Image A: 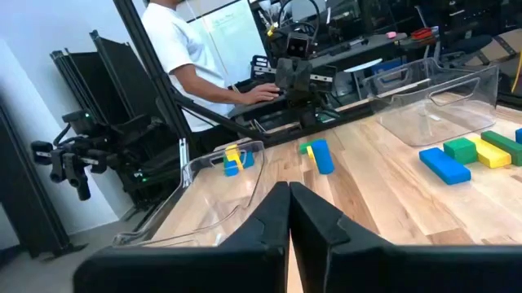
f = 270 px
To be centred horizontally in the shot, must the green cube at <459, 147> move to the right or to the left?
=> left
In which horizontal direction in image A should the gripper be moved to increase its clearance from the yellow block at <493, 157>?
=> left
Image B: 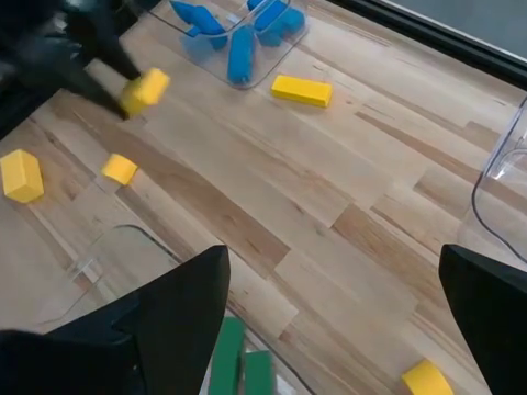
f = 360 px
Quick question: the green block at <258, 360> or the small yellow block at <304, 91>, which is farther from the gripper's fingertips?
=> the small yellow block
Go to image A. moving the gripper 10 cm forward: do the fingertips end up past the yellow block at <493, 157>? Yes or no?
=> no
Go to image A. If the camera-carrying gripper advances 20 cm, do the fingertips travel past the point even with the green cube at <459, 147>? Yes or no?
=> no
